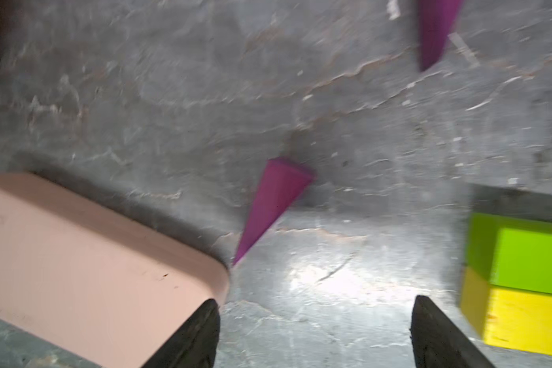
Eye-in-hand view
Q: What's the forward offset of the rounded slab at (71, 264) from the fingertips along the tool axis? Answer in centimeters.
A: The approach depth from the fingertips to the rounded slab at (71, 264) is about 4.5 cm.
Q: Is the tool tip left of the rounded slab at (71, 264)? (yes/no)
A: No.
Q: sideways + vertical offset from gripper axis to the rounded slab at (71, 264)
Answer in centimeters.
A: Aligning the claw with the rounded slab at (71, 264) in the tool frame takes 13.4 cm left and 2.2 cm down.
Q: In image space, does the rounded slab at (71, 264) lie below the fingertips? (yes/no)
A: No.
